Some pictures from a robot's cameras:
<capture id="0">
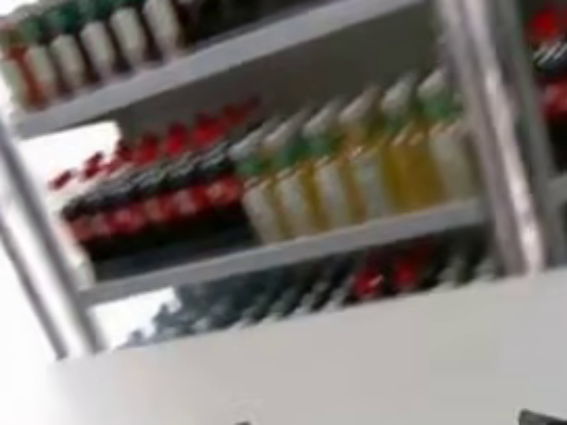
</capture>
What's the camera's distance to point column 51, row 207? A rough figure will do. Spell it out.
two thousand three hundred seventy-three millimetres
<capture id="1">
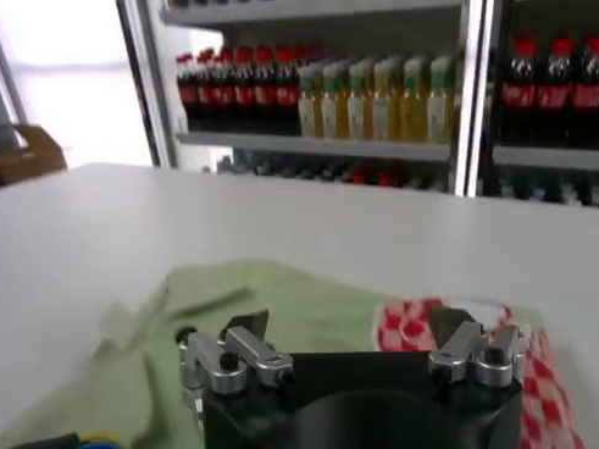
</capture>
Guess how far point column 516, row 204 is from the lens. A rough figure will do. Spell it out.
four hundred sixty-five millimetres
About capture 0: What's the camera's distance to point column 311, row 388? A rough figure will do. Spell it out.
five hundred twenty-one millimetres
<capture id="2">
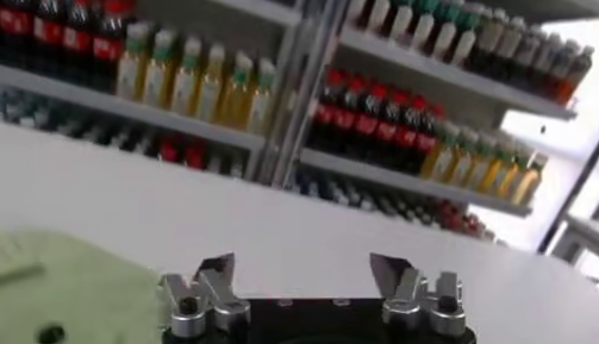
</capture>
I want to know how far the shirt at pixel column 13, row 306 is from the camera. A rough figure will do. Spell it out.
two hundred thirty-nine millimetres
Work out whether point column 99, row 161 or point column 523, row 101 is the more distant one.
point column 523, row 101
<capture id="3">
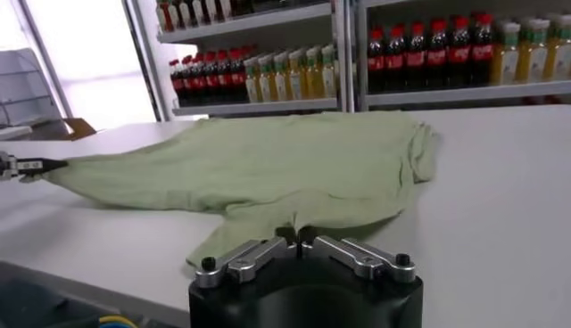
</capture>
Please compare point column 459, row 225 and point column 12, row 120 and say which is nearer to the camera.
point column 459, row 225
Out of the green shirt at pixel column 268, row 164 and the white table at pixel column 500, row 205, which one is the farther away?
the green shirt
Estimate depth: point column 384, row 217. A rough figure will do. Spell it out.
three hundred six millimetres
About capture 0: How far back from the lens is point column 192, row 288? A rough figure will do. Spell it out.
one thousand six hundred eighty-four millimetres
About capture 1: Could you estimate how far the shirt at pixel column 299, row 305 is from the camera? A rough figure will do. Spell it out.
three hundred thirty-two millimetres
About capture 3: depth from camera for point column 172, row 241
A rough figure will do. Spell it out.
three hundred twenty-seven millimetres
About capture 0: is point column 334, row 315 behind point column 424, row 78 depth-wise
no
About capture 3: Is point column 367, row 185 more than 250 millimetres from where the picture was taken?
yes
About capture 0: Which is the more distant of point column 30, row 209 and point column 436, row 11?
point column 30, row 209
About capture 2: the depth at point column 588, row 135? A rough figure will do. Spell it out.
one thousand nine hundred three millimetres
